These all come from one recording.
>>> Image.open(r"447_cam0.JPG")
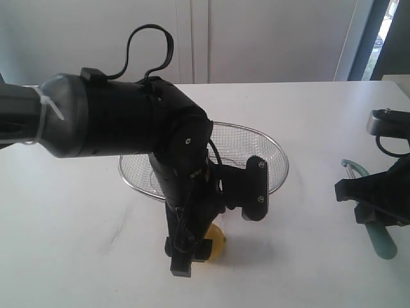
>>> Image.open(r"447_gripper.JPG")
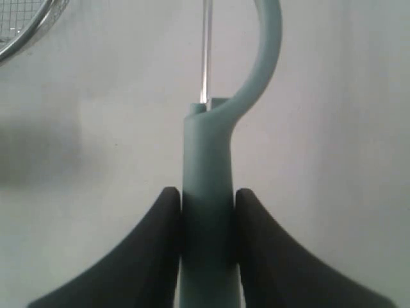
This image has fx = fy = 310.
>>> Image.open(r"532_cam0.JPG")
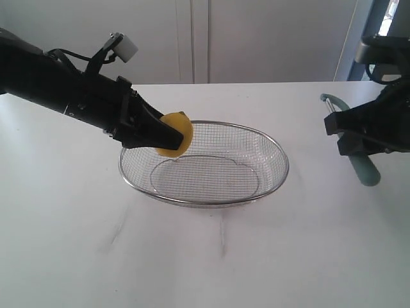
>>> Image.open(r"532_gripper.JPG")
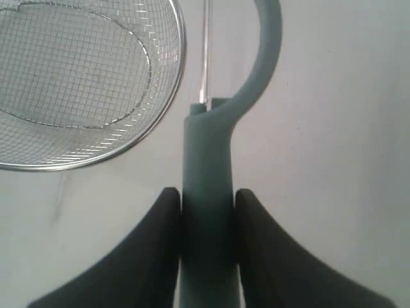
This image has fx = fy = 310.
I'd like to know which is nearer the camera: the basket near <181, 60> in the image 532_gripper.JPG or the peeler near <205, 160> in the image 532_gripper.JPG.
peeler
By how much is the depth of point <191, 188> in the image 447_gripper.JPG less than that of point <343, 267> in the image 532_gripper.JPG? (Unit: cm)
16
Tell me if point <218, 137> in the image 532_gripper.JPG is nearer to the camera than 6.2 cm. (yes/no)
no
